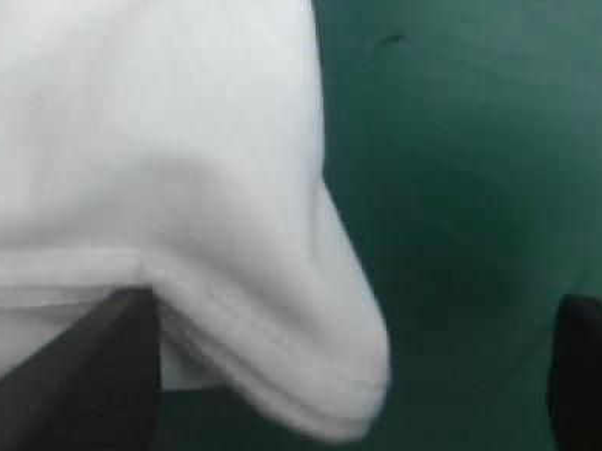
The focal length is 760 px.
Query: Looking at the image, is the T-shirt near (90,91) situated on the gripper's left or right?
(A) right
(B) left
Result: B
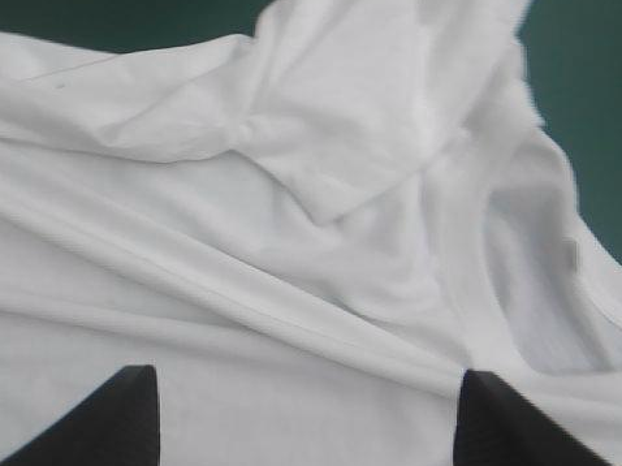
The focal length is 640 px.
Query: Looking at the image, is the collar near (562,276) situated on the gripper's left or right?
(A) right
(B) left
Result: A
